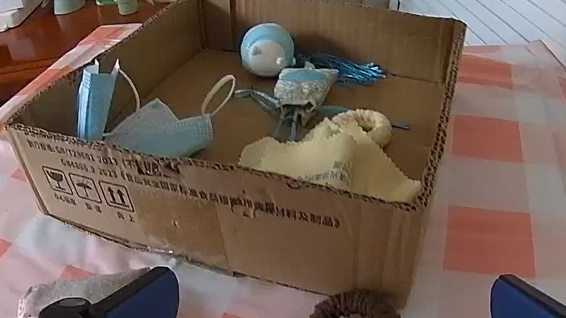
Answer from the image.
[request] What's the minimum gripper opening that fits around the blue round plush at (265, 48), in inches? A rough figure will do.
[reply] It measures about 2 in.
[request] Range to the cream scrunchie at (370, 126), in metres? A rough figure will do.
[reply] About 0.34 m.
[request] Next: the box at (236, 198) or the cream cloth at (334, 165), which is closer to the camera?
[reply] I'd say the box.
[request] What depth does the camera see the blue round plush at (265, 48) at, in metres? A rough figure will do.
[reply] Looks like 0.39 m.
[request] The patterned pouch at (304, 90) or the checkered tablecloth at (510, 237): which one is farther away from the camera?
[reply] The patterned pouch is further.
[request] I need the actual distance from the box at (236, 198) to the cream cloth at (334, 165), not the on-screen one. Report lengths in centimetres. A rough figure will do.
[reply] The distance is about 8 cm.
